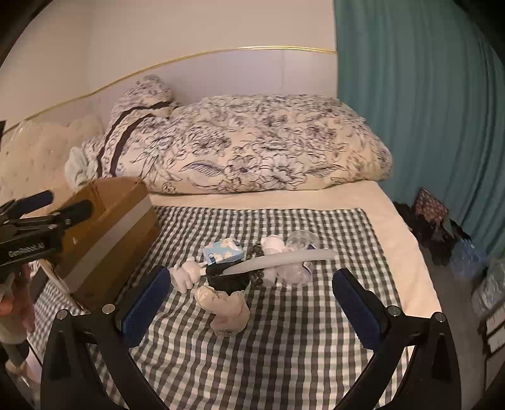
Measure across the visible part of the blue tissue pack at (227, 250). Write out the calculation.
Real size ≈ 7.5 cm
Endpoints: (204, 258), (241, 246)
Size in the image = √((241 - 204)² + (258 - 246)²) = 39 px
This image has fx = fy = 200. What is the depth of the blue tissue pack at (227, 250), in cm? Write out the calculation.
Distance = focal length · real size / size in the image = 200 · 7.5 / 39 = 38.5 cm
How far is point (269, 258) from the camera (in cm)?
29.6
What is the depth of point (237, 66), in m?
0.95
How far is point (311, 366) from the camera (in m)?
0.20
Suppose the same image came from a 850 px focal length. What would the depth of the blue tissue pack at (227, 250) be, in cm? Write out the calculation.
Distance = focal length · real size / size in the image = 850 · 7.5 / 39 = 163.5 cm
